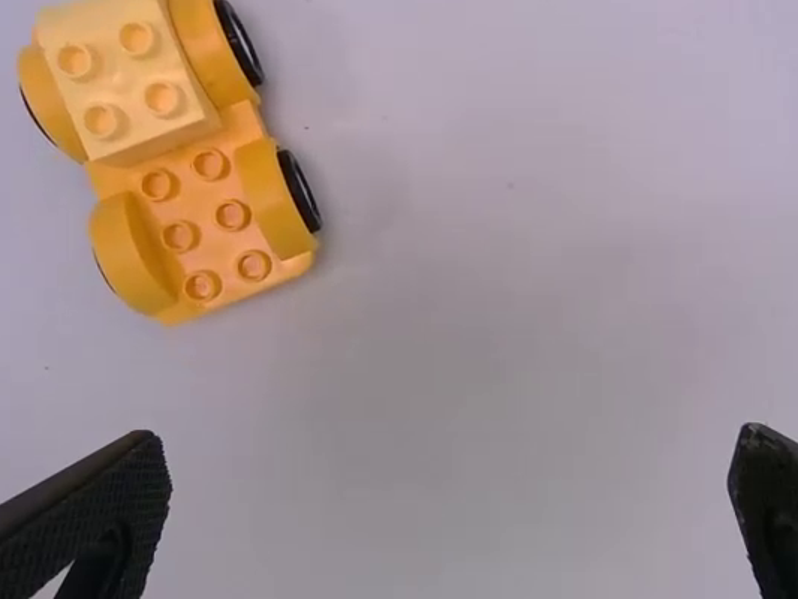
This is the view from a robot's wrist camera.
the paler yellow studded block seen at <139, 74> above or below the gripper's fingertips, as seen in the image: Above
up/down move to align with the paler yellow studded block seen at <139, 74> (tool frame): Up by 48 millimeters
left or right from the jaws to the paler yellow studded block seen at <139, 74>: Left
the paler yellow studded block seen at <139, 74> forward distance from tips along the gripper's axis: 80 millimeters
